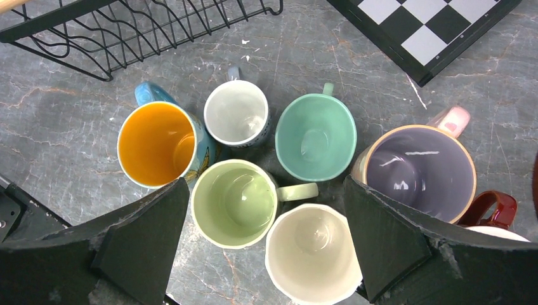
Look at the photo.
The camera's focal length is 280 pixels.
Does the green cup located at (316, 129) fit in 4 centimeters of space side to side? Reply YES or NO.
NO.
To pick up the white cup located at (236, 109), how wide is it across? Reply in plain English.
It's about 6.9 centimeters across.
